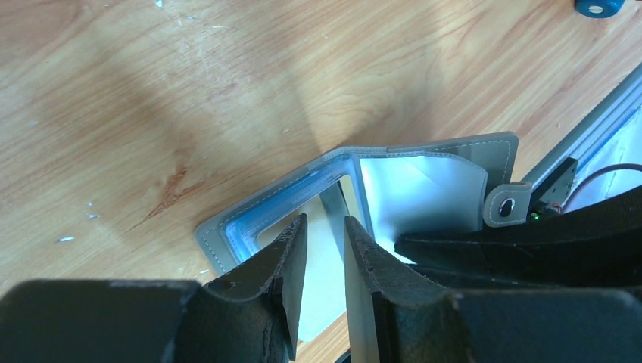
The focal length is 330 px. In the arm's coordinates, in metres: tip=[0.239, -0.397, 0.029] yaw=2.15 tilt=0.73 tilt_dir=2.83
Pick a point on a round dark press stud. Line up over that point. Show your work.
Round dark press stud: at (506, 206)
Where the gripper would land: (305, 208)
Offset right in the image ≈ 0.075 m
Offset up in the image ≈ 0.006 m
Image right, in the arm's axes = (cos(yaw), sin(yaw)) = (cos(2.15), sin(2.15)) = (-0.547, 0.837)
Image up, in the arm's axes = (-sin(yaw), cos(yaw)) = (-0.837, -0.547)
Move = offset right · image right + offset up · image up = 0.075 · (-0.547, 0.837) + 0.006 · (-0.837, -0.547) = (-0.046, 0.059) m
New position = tip + move = (0.239, -0.397) + (-0.046, 0.059) = (0.193, -0.338) m
Length of the move = √((-0.046)² + 0.059²) = 0.075 m
Lined up before moving (within 0.02 m)? 0.075 ≥ 0.02, so no
